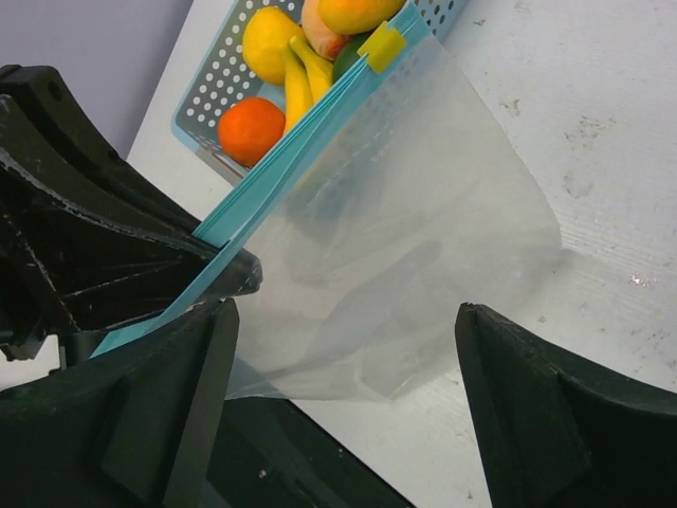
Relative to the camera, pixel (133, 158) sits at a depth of 696 mm.
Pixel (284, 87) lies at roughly 550 mm from the camera.
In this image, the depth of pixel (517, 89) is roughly 401 mm.
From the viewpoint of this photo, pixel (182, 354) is 105 mm away.
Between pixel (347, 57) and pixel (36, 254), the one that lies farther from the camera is pixel (347, 57).
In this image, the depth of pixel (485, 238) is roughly 384 mm.
